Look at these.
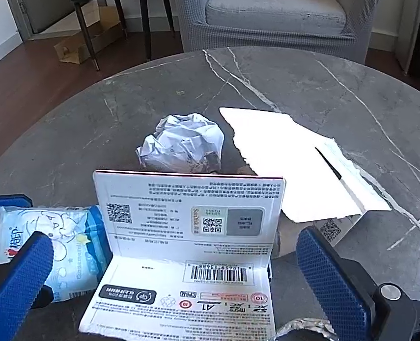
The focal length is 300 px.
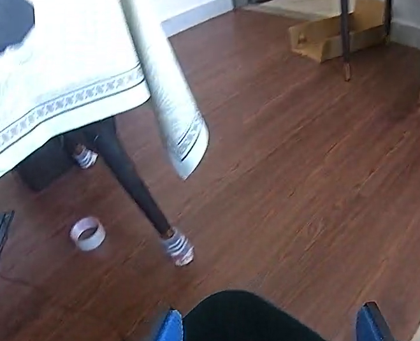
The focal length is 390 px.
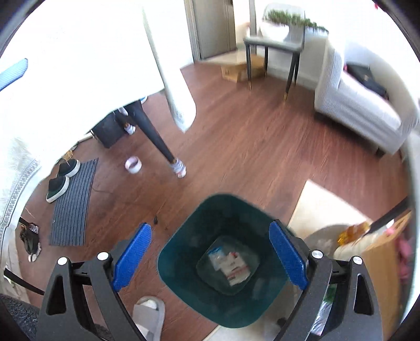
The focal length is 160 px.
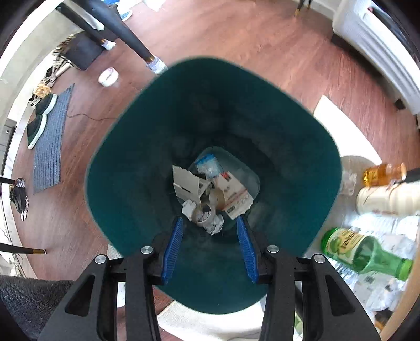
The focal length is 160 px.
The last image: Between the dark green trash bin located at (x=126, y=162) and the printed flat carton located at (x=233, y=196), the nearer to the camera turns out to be the dark green trash bin.
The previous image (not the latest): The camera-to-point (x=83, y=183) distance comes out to 0.76 metres.
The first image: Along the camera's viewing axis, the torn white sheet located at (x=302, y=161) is 0.14 metres out.
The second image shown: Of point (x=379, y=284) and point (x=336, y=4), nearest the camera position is point (x=379, y=284).
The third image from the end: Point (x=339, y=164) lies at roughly 1.00 metres from the camera.
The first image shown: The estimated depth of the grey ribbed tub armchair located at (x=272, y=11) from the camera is 0.86 metres.
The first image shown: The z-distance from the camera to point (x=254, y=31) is 0.91 metres.
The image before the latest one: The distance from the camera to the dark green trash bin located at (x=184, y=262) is 0.39 metres.
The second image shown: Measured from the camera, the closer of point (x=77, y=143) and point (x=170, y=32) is point (x=77, y=143).
